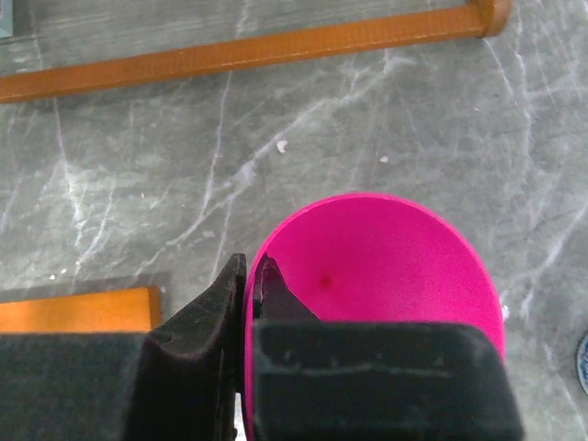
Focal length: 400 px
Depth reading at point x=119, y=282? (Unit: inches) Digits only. 11.8
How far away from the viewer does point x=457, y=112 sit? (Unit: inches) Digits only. 11.6
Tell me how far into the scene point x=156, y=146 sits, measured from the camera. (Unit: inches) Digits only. 12.2
